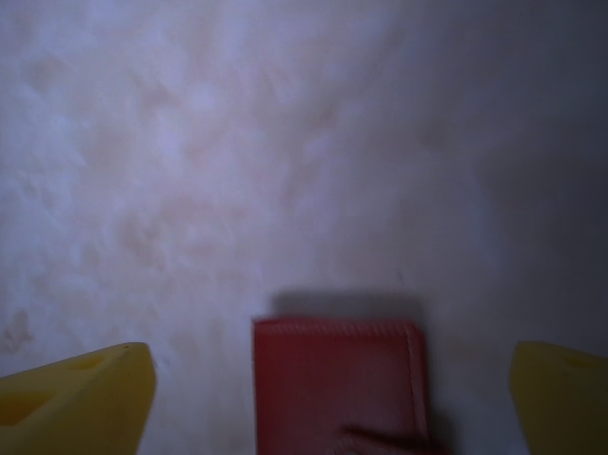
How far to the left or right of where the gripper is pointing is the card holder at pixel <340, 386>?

0.4 centimetres to the right

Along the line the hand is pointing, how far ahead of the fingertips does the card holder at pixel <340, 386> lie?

4.6 centimetres

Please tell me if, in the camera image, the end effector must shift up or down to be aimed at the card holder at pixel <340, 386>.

down

